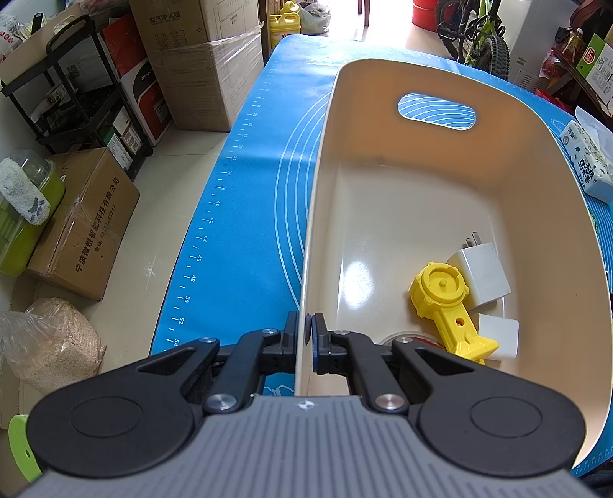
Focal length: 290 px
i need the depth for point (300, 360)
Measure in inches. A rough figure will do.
Approximately 4 in
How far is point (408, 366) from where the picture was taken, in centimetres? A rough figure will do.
Approximately 8 cm
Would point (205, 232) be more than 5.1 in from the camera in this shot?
Yep
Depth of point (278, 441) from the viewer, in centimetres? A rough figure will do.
Approximately 5 cm
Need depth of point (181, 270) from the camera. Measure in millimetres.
Approximately 241 mm
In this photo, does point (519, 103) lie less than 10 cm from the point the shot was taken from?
Nope
